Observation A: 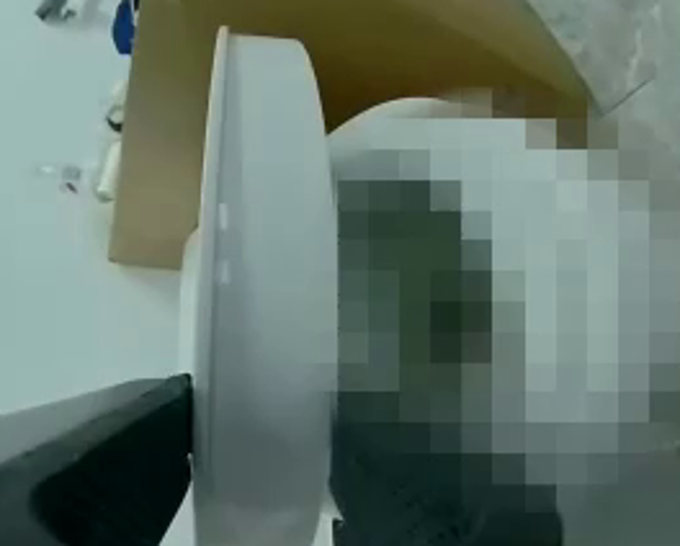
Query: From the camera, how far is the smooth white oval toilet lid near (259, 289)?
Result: 10.2 centimeters.
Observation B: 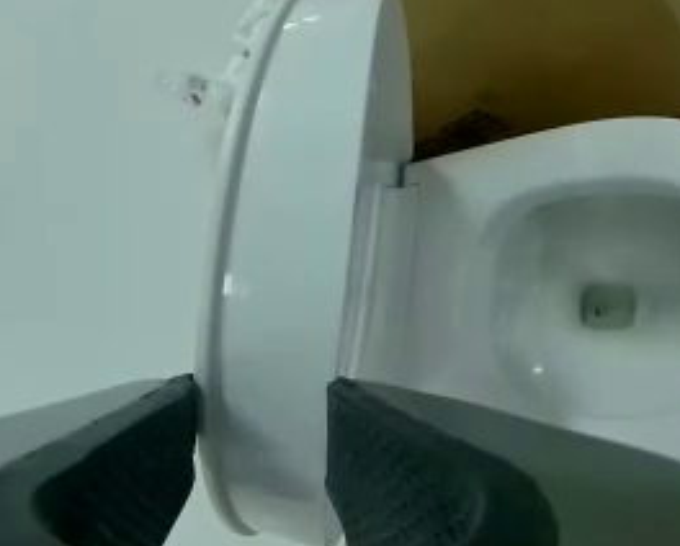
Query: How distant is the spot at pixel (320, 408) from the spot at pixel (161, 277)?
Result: 75.0 centimeters.
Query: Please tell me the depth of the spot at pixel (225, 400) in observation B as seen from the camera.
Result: 10.4 centimeters.
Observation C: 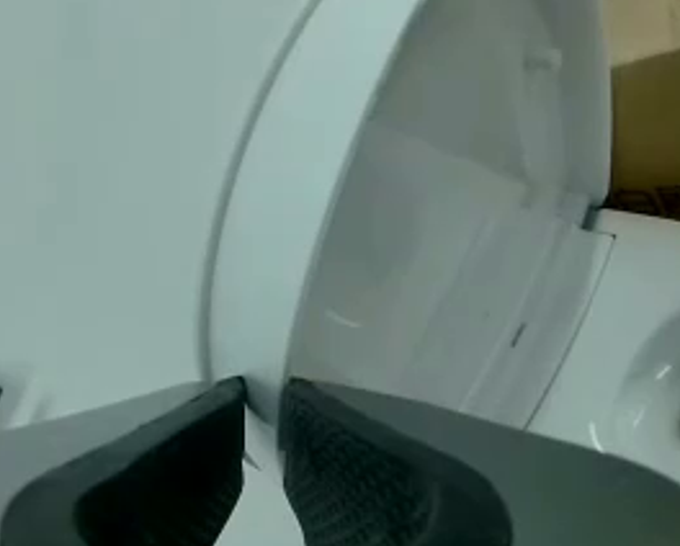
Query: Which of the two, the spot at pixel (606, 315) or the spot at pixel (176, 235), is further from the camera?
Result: The spot at pixel (176, 235).
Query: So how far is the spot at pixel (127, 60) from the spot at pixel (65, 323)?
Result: 46.0 centimeters.
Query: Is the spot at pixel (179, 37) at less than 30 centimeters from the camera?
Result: No.
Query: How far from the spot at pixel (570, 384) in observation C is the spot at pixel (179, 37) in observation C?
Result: 75.6 centimeters.
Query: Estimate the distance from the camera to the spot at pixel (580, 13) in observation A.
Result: 53.0 centimeters.
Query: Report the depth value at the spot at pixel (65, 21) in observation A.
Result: 92.0 centimeters.
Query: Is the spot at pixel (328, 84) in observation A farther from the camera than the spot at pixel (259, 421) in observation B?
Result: Yes.
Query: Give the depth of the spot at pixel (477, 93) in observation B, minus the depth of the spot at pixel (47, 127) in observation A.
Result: -37.7 centimeters.
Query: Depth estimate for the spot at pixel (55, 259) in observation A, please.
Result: 75.5 centimeters.
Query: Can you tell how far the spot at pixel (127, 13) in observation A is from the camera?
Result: 46.9 centimeters.
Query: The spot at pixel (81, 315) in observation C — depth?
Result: 56.1 centimeters.
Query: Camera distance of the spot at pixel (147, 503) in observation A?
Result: 8.3 centimeters.
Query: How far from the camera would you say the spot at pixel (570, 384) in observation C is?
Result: 41.2 centimeters.
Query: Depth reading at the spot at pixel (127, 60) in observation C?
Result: 51.9 centimeters.
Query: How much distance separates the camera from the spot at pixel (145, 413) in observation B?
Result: 7.8 centimeters.
